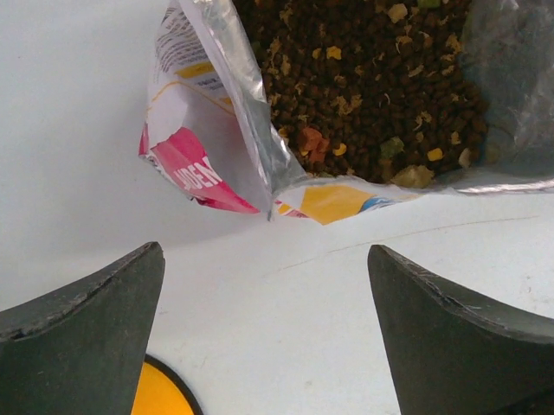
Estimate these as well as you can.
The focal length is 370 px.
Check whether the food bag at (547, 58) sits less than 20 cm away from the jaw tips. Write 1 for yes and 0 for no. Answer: 1
